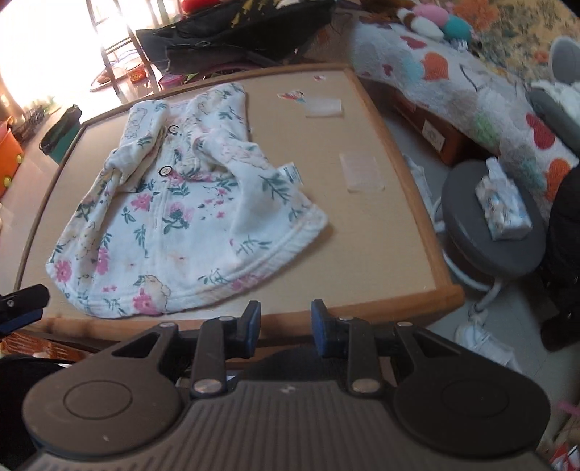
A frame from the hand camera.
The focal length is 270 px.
Checking the spot at <230, 91> against the spot at <345, 188>, the one with less depth is the spot at <345, 188>.
From the viewpoint of this photo, the spot at <280, 264> is 20.0 centimeters away.
The spot at <206, 85> and the spot at <260, 208> differ in depth, and the closer of them is the spot at <260, 208>.
Weighing the spot at <115, 234> against the spot at <264, 151> for camera distance, the nearer is the spot at <115, 234>.
Going straight from the spot at <260, 208> to the spot at <345, 188> covers 8.4 centimeters.
From the spot at <206, 85> to the spot at <264, 151> it is 20.5 centimeters.
